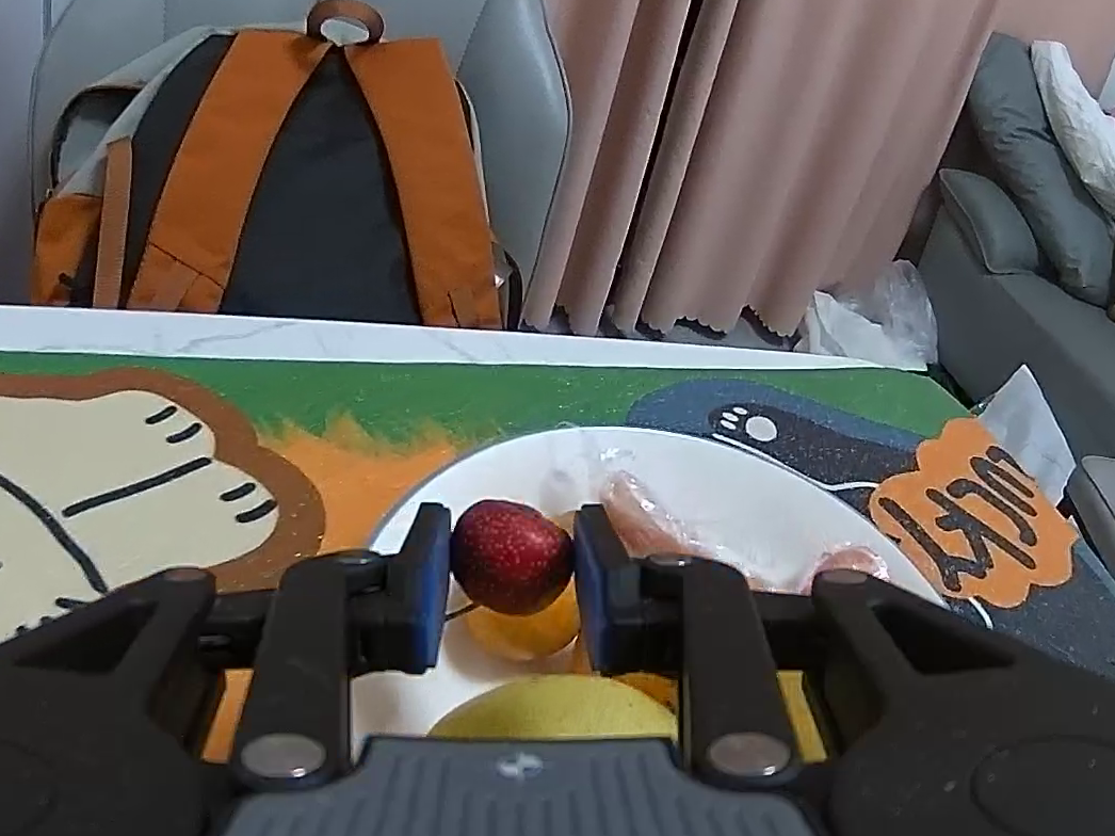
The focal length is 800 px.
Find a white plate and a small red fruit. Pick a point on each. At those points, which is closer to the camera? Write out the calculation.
White plate: pixel (746, 501), depth: about 28.1 cm
Small red fruit: pixel (510, 555), depth: about 13.5 cm
Depths: 13.5 < 28.1
Closer: small red fruit
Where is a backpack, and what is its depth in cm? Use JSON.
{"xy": [267, 170], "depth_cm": 55.4}
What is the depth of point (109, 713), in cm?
6.0
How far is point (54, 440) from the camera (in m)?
0.27
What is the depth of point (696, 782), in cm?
5.7
